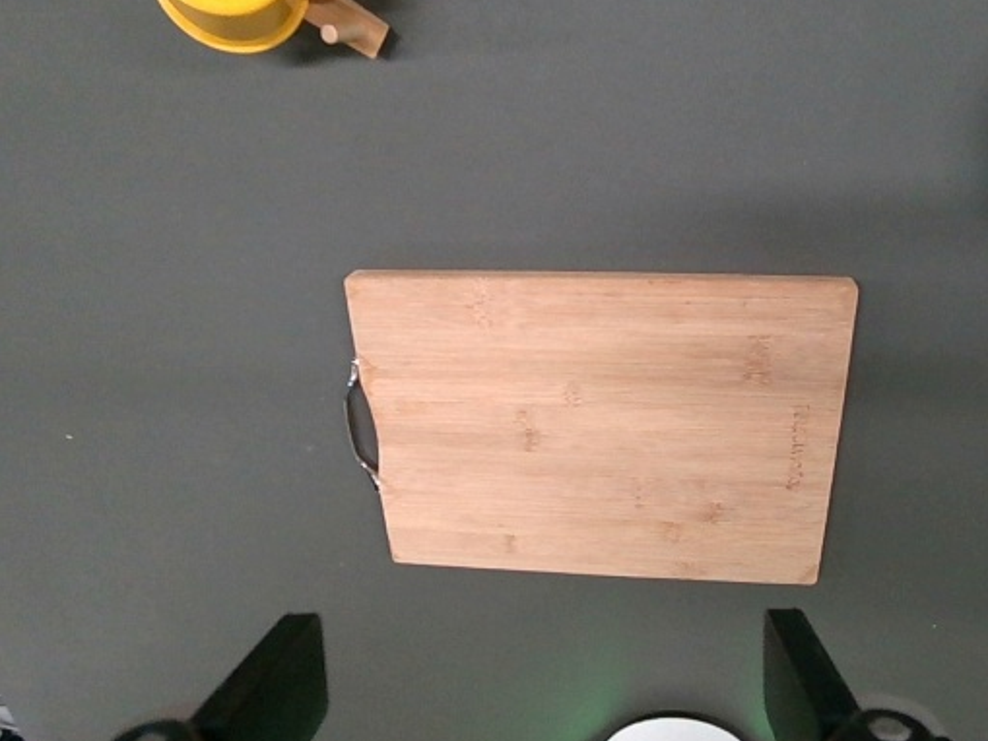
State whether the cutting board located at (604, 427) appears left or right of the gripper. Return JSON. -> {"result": "right"}
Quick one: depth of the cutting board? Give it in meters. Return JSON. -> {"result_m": 0.525}
